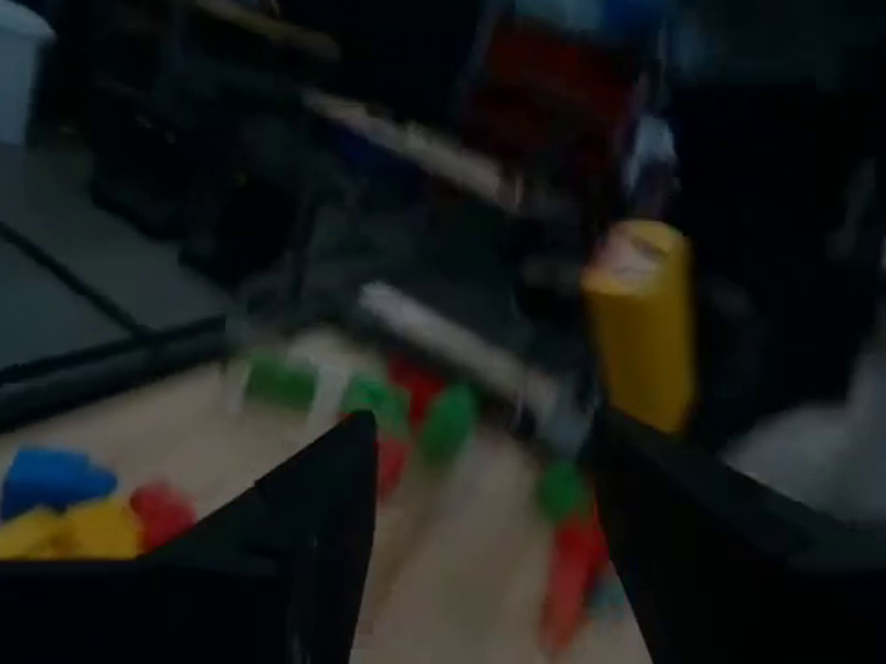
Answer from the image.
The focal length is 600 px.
Of the statements the green block at (451,417) is nearer or the red block at (159,504) is nearer, regarding closeness to the lens, which one holds?
Answer: The red block is nearer
Which way, left or right, should a helper shove the red block at (159,504), as seen by the camera, so the gap between it and the gripper grows?
Answer: Left
Suppose someone pokes the red block at (159,504) so it slides right in the picture; does it go away from the centre or toward the centre of the frame?
Answer: Toward the centre
